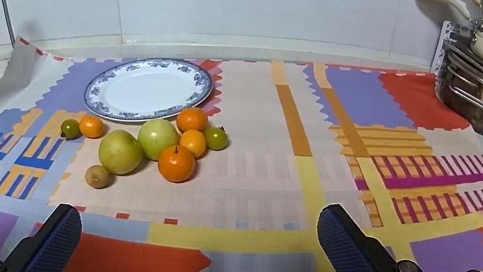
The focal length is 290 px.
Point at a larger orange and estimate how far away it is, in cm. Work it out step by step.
Position in the image: (175, 160)
Endpoints: (162, 152), (191, 175)
Apparent size = √((191 − 162)² + (175 − 152)²) = 37 px
Physical size ≈ 4.0 cm
Distance from the camera = focal length × physical size / apparent size = 290 × 4.0 / 37 = 31.4 cm
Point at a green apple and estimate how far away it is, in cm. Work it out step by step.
Position in the image: (121, 153)
Endpoints: (103, 136), (135, 168)
Apparent size = √((135 − 103)² + (168 − 136)²) = 45 px
Physical size ≈ 5.0 cm
Distance from the camera = focal length × physical size / apparent size = 290 × 5.0 / 45 = 32.2 cm
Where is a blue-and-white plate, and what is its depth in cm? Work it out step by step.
Position in the image: (139, 90)
Endpoints: (84, 98), (211, 80)
Apparent size = √((211 − 84)² + (98 − 80)²) = 128 px
Physical size ≈ 21.7 cm
Distance from the camera = focal length × physical size / apparent size = 290 × 21.7 / 128 = 49.2 cm
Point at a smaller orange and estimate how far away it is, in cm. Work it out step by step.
Position in the image: (194, 118)
Endpoints: (176, 121), (207, 118)
Apparent size = √((207 − 176)² + (121 − 118)²) = 31 px
Physical size ≈ 4.0 cm
Distance from the camera = focal length × physical size / apparent size = 290 × 4.0 / 31 = 37.4 cm
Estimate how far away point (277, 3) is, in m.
0.51
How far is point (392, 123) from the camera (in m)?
0.40
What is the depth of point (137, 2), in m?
0.53
